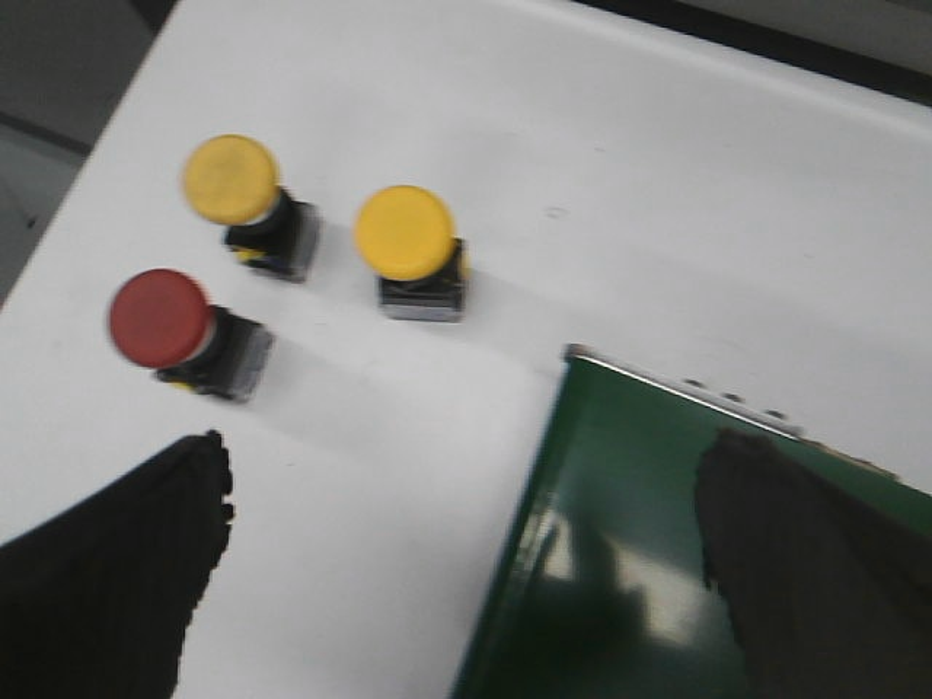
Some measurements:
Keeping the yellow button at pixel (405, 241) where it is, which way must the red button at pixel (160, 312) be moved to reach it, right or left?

right

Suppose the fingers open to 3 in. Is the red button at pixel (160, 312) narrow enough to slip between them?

Yes.

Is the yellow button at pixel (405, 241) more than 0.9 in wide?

Yes.

